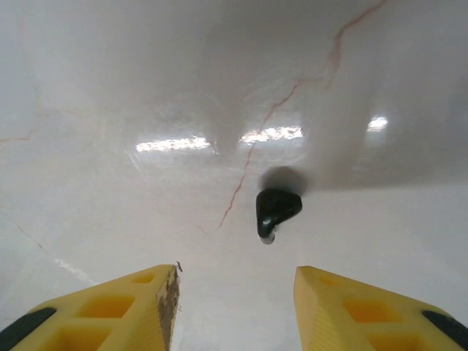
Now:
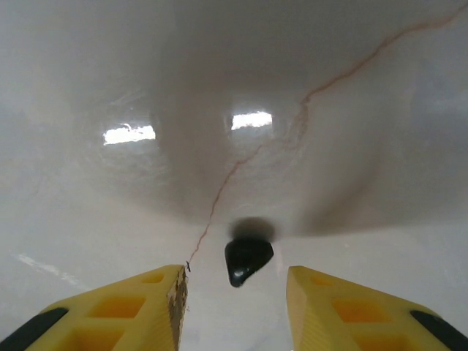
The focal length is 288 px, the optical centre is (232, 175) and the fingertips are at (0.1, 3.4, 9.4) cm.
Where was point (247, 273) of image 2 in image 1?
[275, 221]
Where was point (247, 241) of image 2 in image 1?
[277, 191]
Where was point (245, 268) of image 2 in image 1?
[273, 217]
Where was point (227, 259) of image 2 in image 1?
[258, 210]
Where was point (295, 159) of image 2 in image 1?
[328, 100]
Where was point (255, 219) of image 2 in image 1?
[286, 169]
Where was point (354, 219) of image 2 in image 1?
[387, 171]
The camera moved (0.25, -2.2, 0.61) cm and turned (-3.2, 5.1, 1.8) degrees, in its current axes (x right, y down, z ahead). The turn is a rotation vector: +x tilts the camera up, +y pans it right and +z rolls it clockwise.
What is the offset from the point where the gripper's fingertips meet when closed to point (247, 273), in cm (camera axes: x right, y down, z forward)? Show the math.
Match in image 1: (275, 221)
Lens distortion: small
With the camera's turn undone = (275, 221) rotated by (3.2, -5.1, -1.8) degrees = (250, 203)
Disparity in y = 203 − 273 = -70 px
Pixels from centre = 203 − 175 = 28 px
Depth = (focal length × move down − pixels from centre × move ahead) / disparity = (288 × (-2.2) − 28 × 0.61) / (-70) = (-633.6 − 17.08) / (-70) = -650.68 / (-70) = 9.3 cm
Right of the camera = (x − centre x) × depth / focal length = (247 − 232) × 9.3 / 288 = 0.5 cm
Down from the camera = (y − centre y) × depth / focal length = (273 − 175) × 9.3 / 288 = 3.2 cm
Offset = (right, down, depth) − fingertips = (0.5, 3.2, 9.3) − (0.1, 3.4, 9.4) = (0.4, -0.2, -0.1) cm
If I closed now, would that point be between the fingertips? yes
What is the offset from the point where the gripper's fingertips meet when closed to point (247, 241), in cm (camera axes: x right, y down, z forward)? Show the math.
Match in image 1: (277, 191)
Lens distortion: small
With the camera's turn undone = (277, 191) rotated by (3.2, -5.1, -1.8) degrees = (251, 174)
Disparity in y = 174 − 241 = -67 px
Pixels from centre = 174 − 175 = -1 px
Depth = (focal length × move down − pixels from centre × move ahead) / disparity = (288 × (-2.2) − (-1) × 0.61) / (-67) = (-633.6 − (-0.61)) / (-67) = -632.99 / (-67) = 9.4 cm
Right of the camera = (x − centre x) × depth / focal length = (247 − 232) × 9.4 / 288 = 0.5 cm
Down from the camera = (y − centre y) × depth / focal length = (241 − 175) × 9.4 / 288 = 2.2 cm
Offset = (right, down, depth) − fingertips = (0.5, 2.2, 9.4) − (0.1, 3.4, 9.4) = (0.4, -1.2, 0.0) cm
If I closed now, would that point be between the fingertips? maybe
